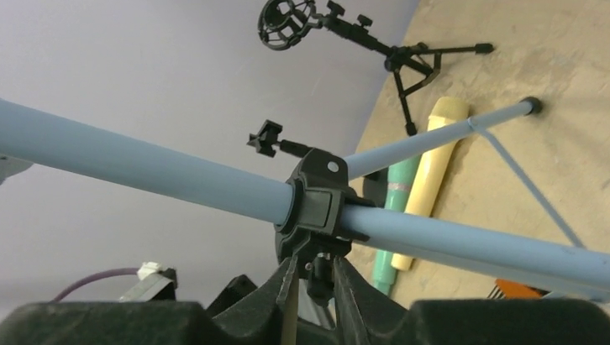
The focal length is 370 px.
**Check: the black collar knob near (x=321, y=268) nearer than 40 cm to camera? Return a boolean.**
true

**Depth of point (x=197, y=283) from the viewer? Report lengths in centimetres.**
79.1

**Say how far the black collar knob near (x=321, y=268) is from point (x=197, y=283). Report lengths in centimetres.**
71.0

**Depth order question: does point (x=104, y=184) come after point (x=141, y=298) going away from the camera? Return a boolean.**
true

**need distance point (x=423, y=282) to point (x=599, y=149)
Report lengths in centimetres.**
24.8

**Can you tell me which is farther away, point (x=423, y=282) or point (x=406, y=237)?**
point (x=423, y=282)

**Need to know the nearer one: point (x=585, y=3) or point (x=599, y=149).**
point (x=599, y=149)

